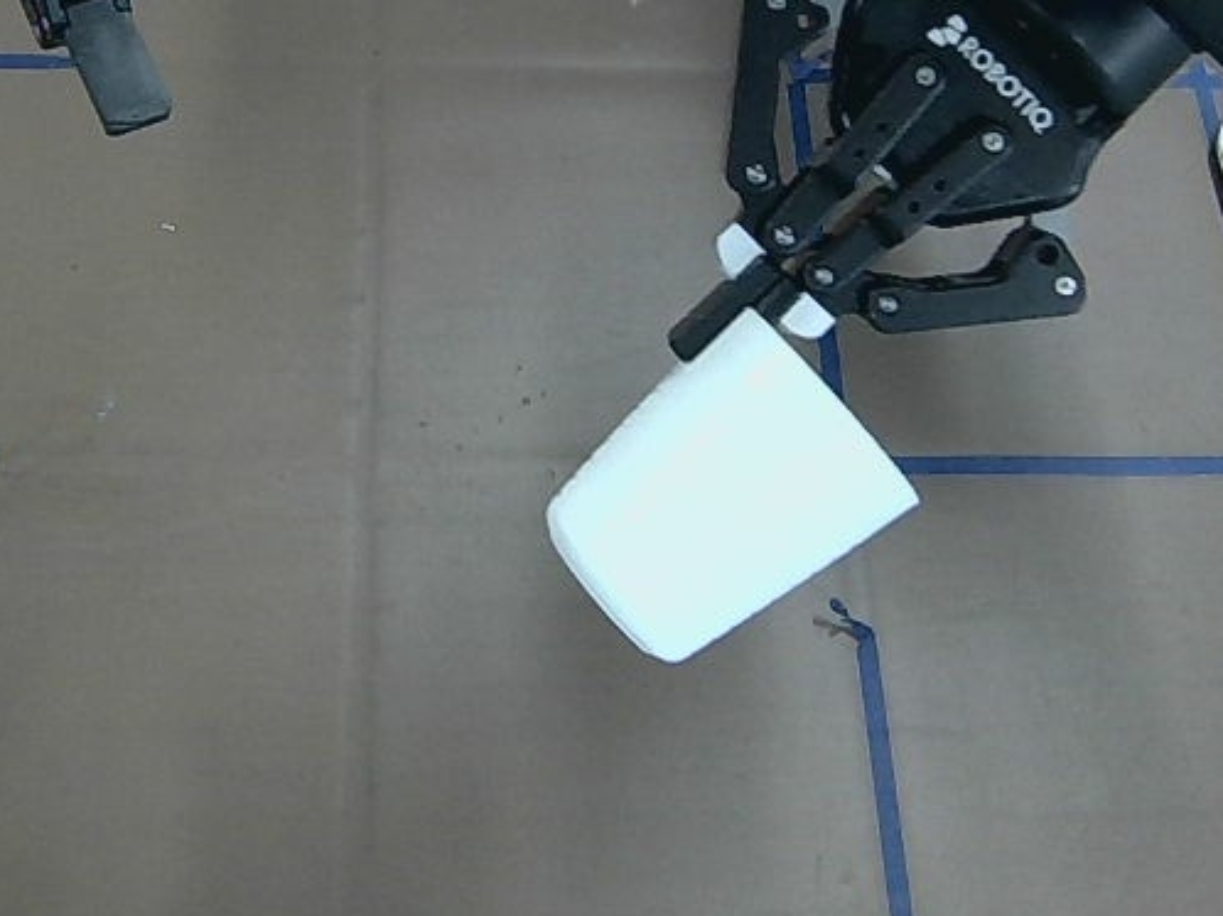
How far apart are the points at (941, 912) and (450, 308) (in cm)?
37.0
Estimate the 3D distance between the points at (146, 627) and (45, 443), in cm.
11.2
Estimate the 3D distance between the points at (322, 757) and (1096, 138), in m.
0.48
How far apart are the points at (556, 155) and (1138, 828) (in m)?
0.44
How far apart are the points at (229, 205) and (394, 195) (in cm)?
8.9
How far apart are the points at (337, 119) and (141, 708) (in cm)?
33.2
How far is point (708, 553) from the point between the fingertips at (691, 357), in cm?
5.8
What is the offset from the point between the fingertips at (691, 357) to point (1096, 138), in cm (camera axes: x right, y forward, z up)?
10.7, -2.2, 6.1
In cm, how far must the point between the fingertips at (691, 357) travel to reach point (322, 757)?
38.6
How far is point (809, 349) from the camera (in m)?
0.90
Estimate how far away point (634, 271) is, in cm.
91.2
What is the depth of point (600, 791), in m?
0.78
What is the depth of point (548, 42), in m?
0.99
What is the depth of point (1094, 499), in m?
0.86
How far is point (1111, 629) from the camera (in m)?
0.83
